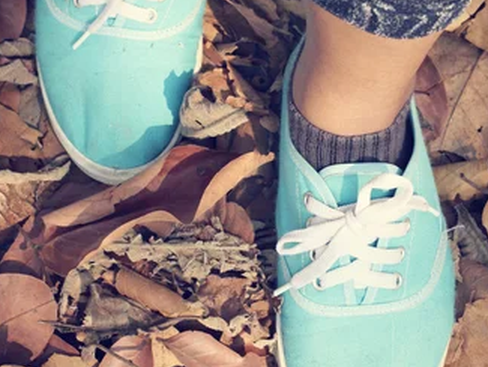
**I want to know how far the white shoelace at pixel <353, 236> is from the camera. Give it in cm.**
Depth: 63.4 cm.

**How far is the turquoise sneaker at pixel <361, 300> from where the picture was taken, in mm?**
It's 644 mm away.

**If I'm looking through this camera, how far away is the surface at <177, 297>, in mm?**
Estimated at 673 mm.

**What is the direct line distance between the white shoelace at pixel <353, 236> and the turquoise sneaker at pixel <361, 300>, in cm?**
Straight line: 3.6 cm.

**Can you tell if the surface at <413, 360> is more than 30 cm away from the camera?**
Yes

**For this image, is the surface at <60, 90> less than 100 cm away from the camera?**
Yes

